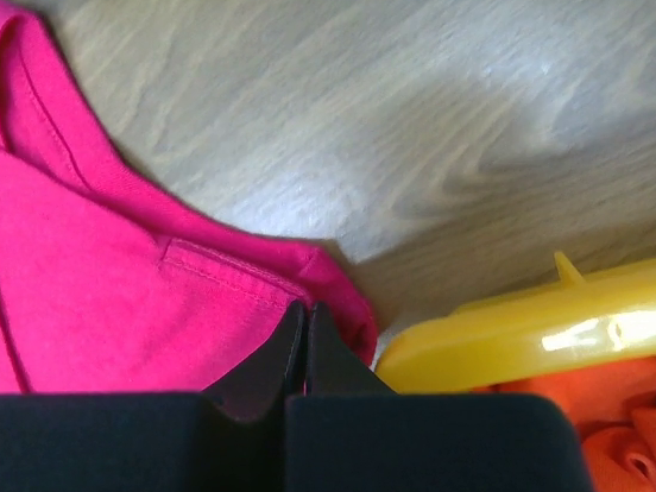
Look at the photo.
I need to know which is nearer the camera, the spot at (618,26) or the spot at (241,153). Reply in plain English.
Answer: Looking at the spot at (618,26) and the spot at (241,153), the camera sits closer to the spot at (618,26).
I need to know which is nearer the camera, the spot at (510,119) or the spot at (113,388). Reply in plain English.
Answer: Looking at the spot at (510,119) and the spot at (113,388), the camera sits closer to the spot at (510,119).
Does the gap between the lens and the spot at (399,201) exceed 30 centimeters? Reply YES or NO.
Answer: NO
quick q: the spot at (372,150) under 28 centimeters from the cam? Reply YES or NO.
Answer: YES
